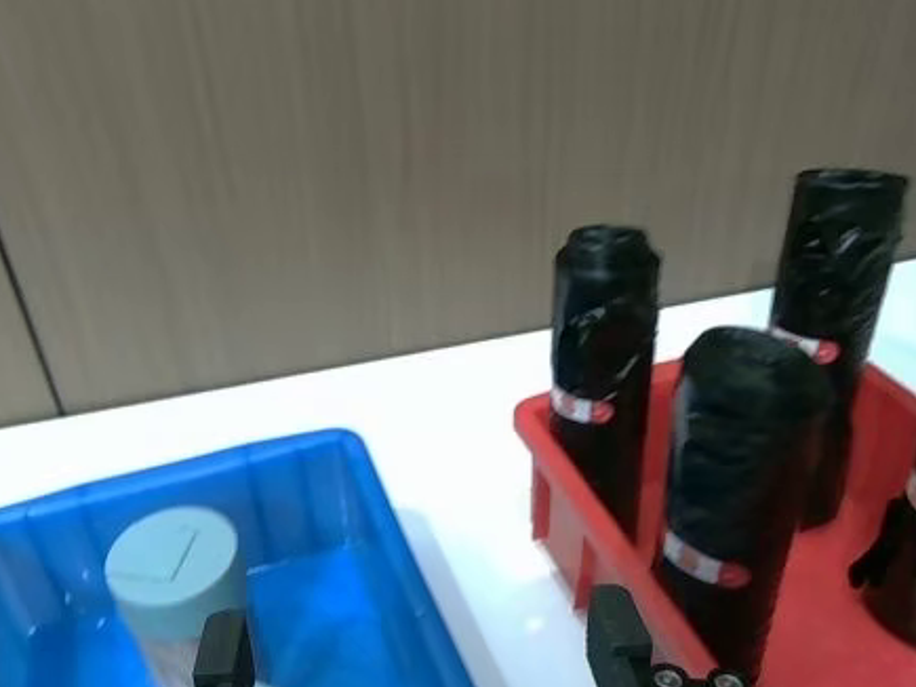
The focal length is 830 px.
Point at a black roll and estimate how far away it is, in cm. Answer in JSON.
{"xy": [607, 264], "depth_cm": 32.0}
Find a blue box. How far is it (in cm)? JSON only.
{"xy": [36, 658], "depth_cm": 36.7}
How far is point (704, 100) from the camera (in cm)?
52.1
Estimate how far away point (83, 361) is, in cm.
51.9
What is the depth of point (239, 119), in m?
0.46
